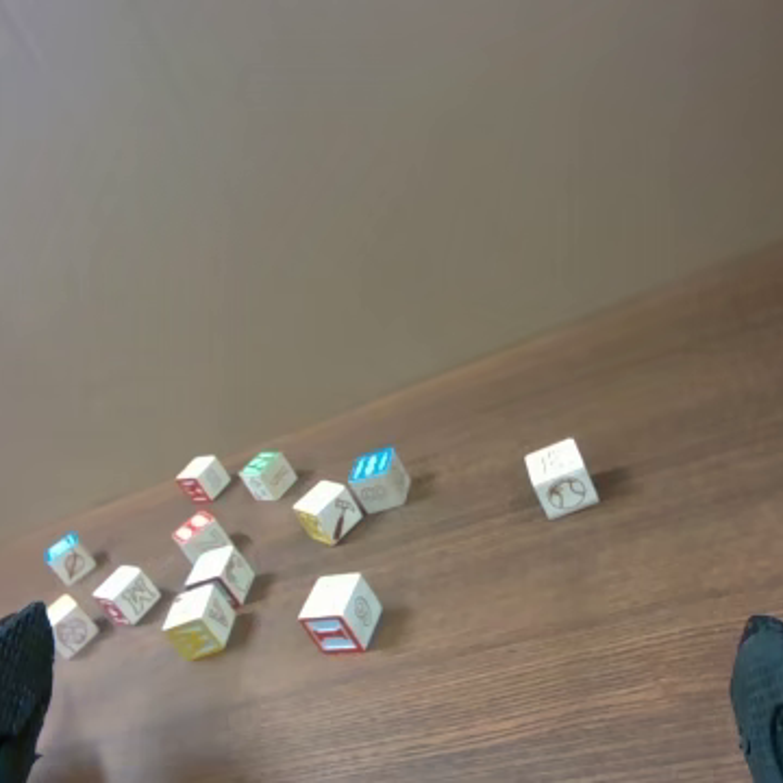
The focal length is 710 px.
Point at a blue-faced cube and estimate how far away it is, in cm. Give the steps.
Pixel: (379, 479)
Endpoints: (367, 455), (393, 508)
Span in pixels = √((393 − 367)² + (508 − 455)²) = 59 px
Real span ≈ 4.0 cm
Depth = focal length × real span ÷ span in pixels = 710 × 4.0 ÷ 59 = 48.1 cm
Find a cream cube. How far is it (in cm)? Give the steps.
Pixel: (340, 616)
Endpoints: (323, 651), (360, 577)
Span in pixels = √((360 − 323)² + (651 − 577)²) = 83 px
Real span ≈ 4.5 cm
Depth = focal length × real span ÷ span in pixels = 710 × 4.5 ÷ 83 = 38.5 cm
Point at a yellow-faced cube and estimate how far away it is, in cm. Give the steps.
Pixel: (199, 620)
Endpoints: (168, 638), (230, 607)
Span in pixels = √((230 − 168)² + (638 − 607)²) = 69 px
Real span ≈ 4.1 cm
Depth = focal length × real span ÷ span in pixels = 710 × 4.1 ÷ 69 = 42.2 cm
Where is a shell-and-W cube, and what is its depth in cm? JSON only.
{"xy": [266, 475], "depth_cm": 56.9}
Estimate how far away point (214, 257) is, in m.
0.621
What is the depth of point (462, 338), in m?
0.630
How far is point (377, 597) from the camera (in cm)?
41.0
